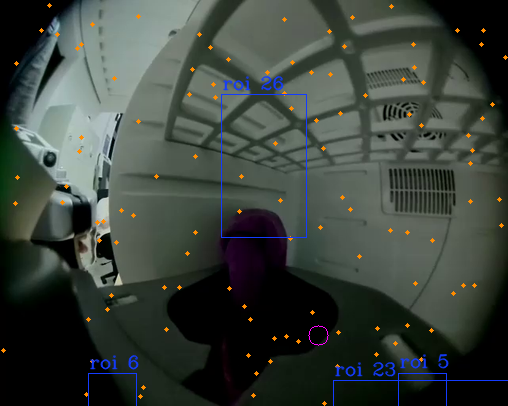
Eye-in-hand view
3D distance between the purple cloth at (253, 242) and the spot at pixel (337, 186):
5.0 in
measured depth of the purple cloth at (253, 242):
3.1 in
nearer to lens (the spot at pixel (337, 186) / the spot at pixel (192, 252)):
The spot at pixel (192, 252)
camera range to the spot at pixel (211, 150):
3.8 in
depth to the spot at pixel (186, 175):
3.3 in
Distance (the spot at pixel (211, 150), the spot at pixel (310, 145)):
3.2 in
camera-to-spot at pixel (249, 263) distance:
2.8 in
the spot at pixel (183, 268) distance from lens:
3.2 in
